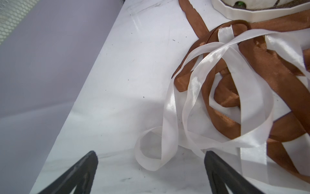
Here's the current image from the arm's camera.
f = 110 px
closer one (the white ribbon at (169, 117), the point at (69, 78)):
The white ribbon at (169, 117)
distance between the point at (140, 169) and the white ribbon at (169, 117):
7.4 centimeters
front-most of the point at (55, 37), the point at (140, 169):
The point at (140, 169)
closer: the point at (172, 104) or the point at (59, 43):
The point at (172, 104)
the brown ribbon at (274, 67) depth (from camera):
12.6 centimeters
